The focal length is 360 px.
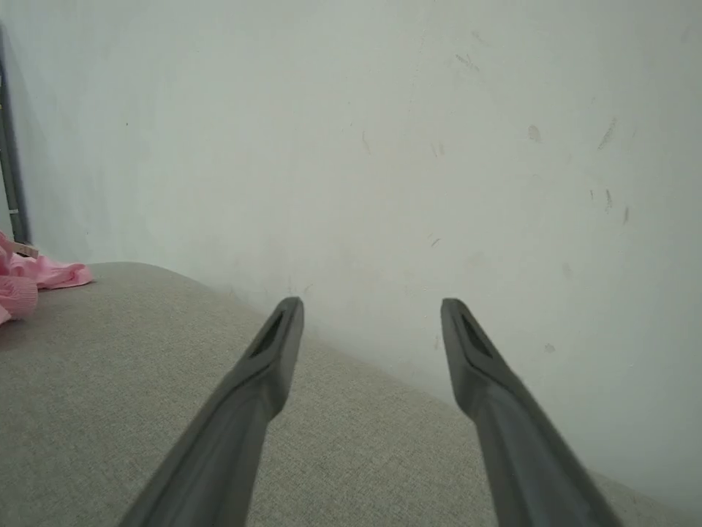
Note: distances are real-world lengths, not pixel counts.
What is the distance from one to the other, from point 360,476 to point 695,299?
1.030 feet

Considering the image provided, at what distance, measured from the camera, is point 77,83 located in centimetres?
95.6

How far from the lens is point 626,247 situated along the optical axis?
12.20 inches

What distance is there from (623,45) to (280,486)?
423 millimetres

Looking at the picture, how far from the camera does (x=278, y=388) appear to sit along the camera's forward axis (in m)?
0.088

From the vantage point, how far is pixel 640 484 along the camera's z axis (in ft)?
1.125

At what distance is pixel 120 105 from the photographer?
2.745ft

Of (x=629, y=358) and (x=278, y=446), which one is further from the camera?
(x=629, y=358)

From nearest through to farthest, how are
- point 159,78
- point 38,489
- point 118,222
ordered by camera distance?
point 38,489, point 159,78, point 118,222

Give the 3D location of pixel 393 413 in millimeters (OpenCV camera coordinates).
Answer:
(37, 131, 315)

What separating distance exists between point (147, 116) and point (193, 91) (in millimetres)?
186

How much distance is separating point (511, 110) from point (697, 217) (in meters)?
0.185

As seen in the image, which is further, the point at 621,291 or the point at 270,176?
the point at 270,176

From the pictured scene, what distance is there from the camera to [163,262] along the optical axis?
871 millimetres

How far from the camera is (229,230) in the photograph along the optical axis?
0.684 m

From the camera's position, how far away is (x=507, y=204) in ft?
1.205

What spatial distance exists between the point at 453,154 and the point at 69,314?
1.464 ft

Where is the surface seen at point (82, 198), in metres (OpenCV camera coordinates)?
(-0.801, -0.193, 1.108)

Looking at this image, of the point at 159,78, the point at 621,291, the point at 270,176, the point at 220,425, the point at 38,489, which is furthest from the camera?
the point at 159,78

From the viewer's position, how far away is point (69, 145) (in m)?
1.086

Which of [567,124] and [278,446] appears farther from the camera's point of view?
[567,124]

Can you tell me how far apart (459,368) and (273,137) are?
1.779ft

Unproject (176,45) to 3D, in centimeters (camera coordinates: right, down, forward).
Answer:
(-31.6, -39.5, 66.2)
